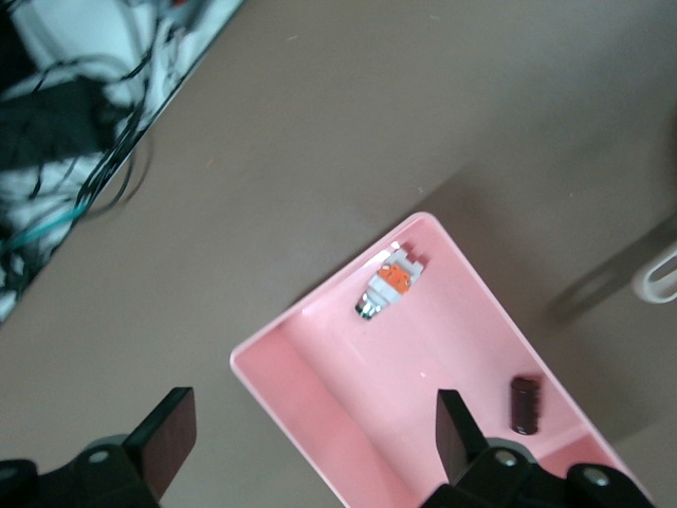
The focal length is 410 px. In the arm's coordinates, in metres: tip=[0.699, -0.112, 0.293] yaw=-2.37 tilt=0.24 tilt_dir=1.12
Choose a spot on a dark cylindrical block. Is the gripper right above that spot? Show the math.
Dark cylindrical block: pixel (525, 388)
Where the gripper would land: (389, 275)
Gap right in the picture ≈ 0.141 m
Gap up in the picture ≈ -0.123 m
Picture right, in the arm's axes = (cos(yaw), sin(yaw)) = (cos(-2.37), sin(-2.37)) = (-0.717, -0.697)
Picture up, in the arm's axes = (-sin(yaw), cos(yaw)) = (0.697, -0.717)
Move = gap right × picture right + gap up × picture up = 0.141 × (-0.717, -0.697) + (-0.123) × (0.697, -0.717) = (-0.187, -0.010) m
New position = tip + move = (0.699, -0.112) + (-0.187, -0.010) = (0.512, -0.122) m
Length of the move = √((-0.187)² + (-0.010)²) = 0.187 m
Lined up (within 0.02 m)? 0.187 ≥ 0.02, so no
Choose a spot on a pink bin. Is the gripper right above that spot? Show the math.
Pink bin: pixel (346, 383)
Where the gripper would land: (389, 275)
Gap right in the picture ≈ -0.055 m
Gap up in the picture ≈ -0.139 m
Picture right, in the arm's axes = (cos(yaw), sin(yaw)) = (cos(-2.37), sin(-2.37)) = (-0.717, -0.697)
Picture up, in the arm's axes = (-sin(yaw), cos(yaw)) = (0.697, -0.717)
Move = gap right × picture right + gap up × picture up = -0.055 × (-0.717, -0.697) + (-0.139) × (0.697, -0.717) = (-0.057, 0.138) m
New position = tip + move = (0.699, -0.112) + (-0.057, 0.138) = (0.642, 0.026) m
Length of the move = √((-0.057)² + 0.138²) = 0.149 m
Lined up (within 0.02 m)? 0.149 ≥ 0.02, so no
